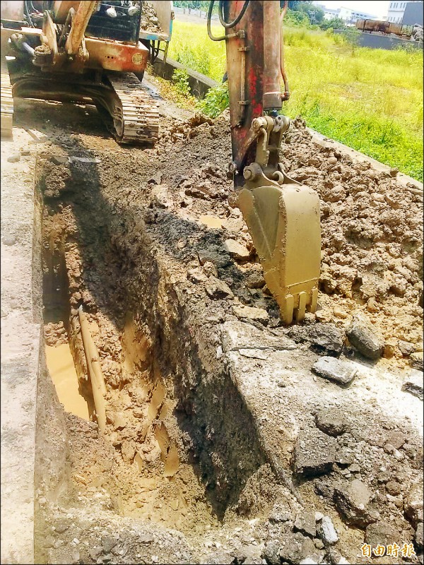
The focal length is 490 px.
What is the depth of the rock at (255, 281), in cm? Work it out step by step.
Edge pixels: (244, 281), (265, 281)
True span ≈ 15.5 cm
Span in the image = 265 − 244 = 21 px
Depth = focal length × true span ÷ span in the image = 490 × 15.5 ÷ 21 = 361.7 cm
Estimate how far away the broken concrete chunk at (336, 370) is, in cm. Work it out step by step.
Edge pixels: (314, 362), (355, 376)
True span ≈ 25.6 cm
Span in the image = √((355 − 314)² + (376 − 362)²) = 43 px
Depth = focal length × true span ÷ span in the image = 490 × 25.6 ÷ 43 = 291.7 cm
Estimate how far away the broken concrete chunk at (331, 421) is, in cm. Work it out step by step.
Edge pixels: (314, 422), (348, 422)
True span ≈ 17.3 cm
Span in the image = 348 − 314 = 34 px
Depth = focal length × true span ÷ span in the image = 490 × 17.3 ÷ 34 = 249.3 cm
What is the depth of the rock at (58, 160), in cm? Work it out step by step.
Edge pixels: (50, 159), (68, 161)
True span ≈ 21.2 cm
Span in the image = √((68 − 50)² + (161 − 159)²) = 18 px
Depth = focal length × true span ÷ span in the image = 490 × 21.2 ÷ 18 = 577.1 cm
